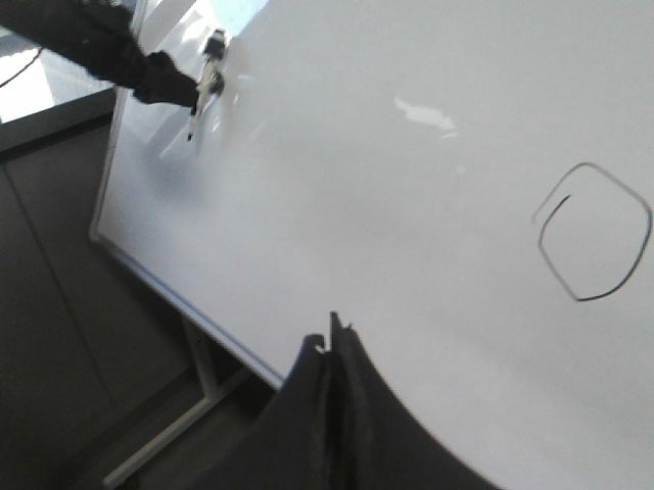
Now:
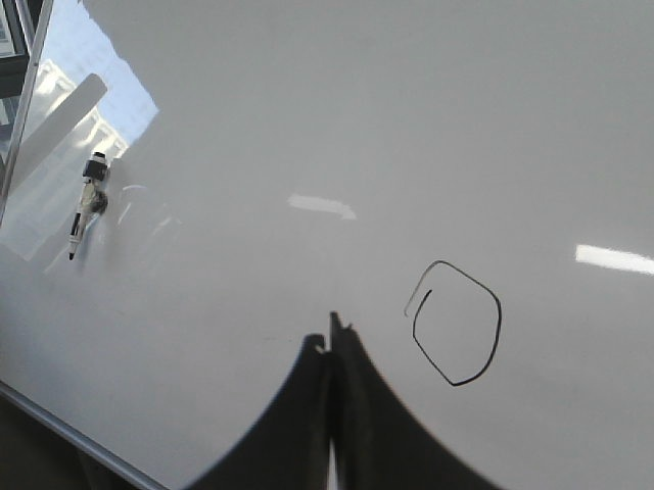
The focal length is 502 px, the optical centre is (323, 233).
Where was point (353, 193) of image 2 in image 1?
[489, 82]
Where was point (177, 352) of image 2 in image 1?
[284, 238]
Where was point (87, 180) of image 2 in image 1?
[207, 57]
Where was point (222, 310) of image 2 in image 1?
[331, 201]
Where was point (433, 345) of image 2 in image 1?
[562, 255]
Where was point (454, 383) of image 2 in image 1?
[579, 298]
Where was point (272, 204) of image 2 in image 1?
[394, 92]
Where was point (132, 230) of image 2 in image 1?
[246, 114]
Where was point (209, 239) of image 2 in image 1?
[324, 127]
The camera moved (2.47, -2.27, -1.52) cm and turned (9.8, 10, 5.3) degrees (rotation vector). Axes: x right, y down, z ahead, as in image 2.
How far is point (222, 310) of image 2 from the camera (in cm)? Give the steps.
Same point in image 1: (331, 201)
Lens distortion: small
Corrected for the turn = (331, 201) rotated by (-9.8, -10, -5.3) degrees = (243, 291)
Parallax in x = 243 − 222 = 21 px
Pixels from centre = 243 − 323 = -80 px
Depth = (focal length × move right − pixels from centre × move ahead) ÷ parallax = (502 × 2.47 − (-80) × (-1.52)) ÷ 21 = (1239.94 − 121.6) ÷ 21 = 1118.34 ÷ 21 = 53.3 cm
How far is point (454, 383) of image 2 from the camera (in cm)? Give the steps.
Same point in image 1: (579, 298)
Lens distortion: small
Corrected for the turn = (579, 298) rotated by (-9.8, -10, -5.3) degrees = (491, 361)
Parallax in x = 491 − 454 = 37 px
Pixels from centre = 491 − 323 = 168 px
Depth = (focal length × move right − pixels from centre × move ahead) ÷ parallax = (502 × 2.47 − 168 × (-1.52)) ÷ 37 = (1239.94 − (-255.36)) ÷ 37 = 1495.3 ÷ 37 = 40.4 cm
